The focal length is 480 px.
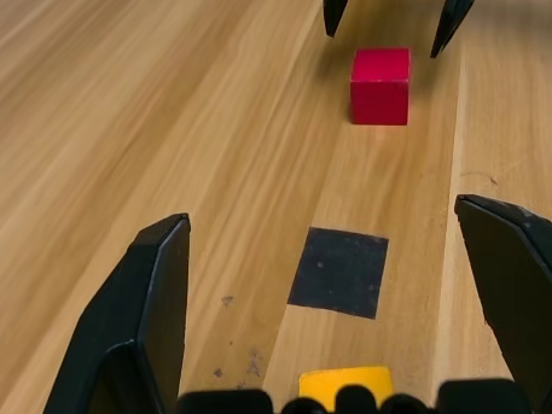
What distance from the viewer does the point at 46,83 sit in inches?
18.36

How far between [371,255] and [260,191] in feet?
0.30

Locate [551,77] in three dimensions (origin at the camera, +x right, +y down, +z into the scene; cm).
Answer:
(20.5, -9.6, 35.6)

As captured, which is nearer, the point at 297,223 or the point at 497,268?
the point at 497,268

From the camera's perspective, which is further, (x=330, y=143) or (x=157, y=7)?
(x=157, y=7)

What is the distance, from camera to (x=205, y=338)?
26.4 cm

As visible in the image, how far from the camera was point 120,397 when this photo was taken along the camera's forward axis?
7.7cm

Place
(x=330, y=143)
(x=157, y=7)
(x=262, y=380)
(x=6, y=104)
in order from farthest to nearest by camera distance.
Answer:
(x=157, y=7) > (x=6, y=104) > (x=330, y=143) > (x=262, y=380)

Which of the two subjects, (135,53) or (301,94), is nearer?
(301,94)

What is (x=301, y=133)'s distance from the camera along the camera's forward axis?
363 millimetres

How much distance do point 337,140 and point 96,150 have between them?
0.20 meters

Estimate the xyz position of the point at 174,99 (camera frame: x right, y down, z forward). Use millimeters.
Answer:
(-89, -95, 417)

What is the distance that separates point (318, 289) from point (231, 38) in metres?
0.29

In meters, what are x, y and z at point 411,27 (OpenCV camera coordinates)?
(0.122, -0.163, 0.431)

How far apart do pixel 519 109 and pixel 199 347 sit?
271 millimetres

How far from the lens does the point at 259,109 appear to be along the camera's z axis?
39.0 centimetres

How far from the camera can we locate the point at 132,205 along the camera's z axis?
341 millimetres

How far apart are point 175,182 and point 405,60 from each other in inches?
7.29

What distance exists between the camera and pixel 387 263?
0.28m

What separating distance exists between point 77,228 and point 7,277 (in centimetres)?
5.4

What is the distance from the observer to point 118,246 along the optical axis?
31.8cm

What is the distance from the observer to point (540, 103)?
34.1 cm

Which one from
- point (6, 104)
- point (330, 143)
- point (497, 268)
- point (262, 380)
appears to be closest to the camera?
point (497, 268)
